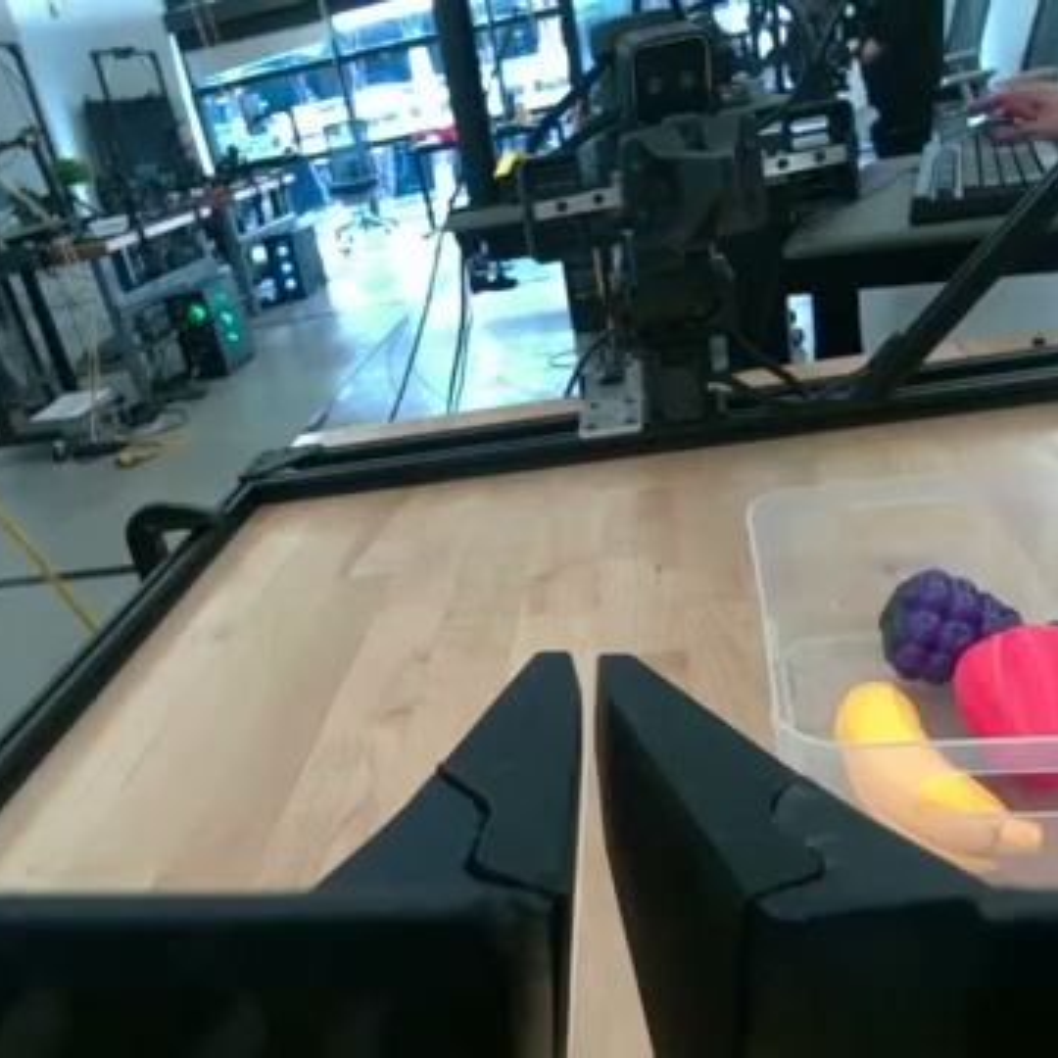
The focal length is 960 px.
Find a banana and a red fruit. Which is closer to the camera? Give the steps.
Banana: at (918, 792), depth ≈ 30.0 cm
Red fruit: at (1041, 677), depth ≈ 34.0 cm
Depths: 30.0 < 34.0
Closer to the camera: banana
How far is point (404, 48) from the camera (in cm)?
462.7
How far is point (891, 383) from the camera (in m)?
0.708
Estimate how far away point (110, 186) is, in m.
4.586
